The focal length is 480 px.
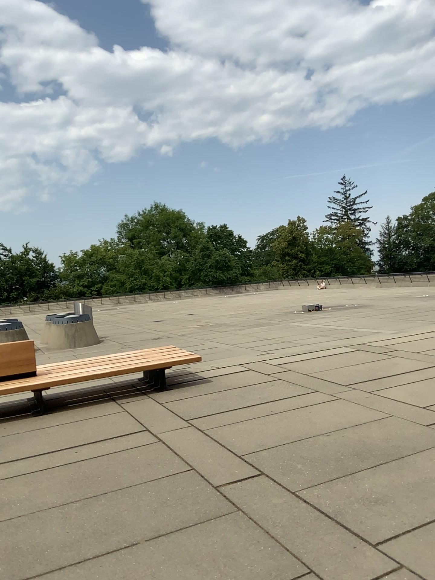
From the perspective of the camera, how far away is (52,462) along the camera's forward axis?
13.4 feet

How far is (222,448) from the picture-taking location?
4.05 metres

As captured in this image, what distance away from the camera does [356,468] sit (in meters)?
3.50

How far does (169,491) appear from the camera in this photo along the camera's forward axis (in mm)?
3332

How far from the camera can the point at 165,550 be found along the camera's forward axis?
2652 mm

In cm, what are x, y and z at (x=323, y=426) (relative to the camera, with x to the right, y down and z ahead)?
(97, 127, 443)

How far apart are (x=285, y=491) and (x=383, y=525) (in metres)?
0.69

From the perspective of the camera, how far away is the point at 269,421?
15.2 feet

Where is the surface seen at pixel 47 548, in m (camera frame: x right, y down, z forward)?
(-0.97, 1.48, 2.75)

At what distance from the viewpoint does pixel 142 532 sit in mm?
2850

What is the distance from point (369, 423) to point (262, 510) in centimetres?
180

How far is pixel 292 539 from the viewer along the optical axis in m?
2.67

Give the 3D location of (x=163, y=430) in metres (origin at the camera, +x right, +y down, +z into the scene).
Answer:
(-0.53, 1.37, 4.64)

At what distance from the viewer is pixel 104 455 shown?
413cm
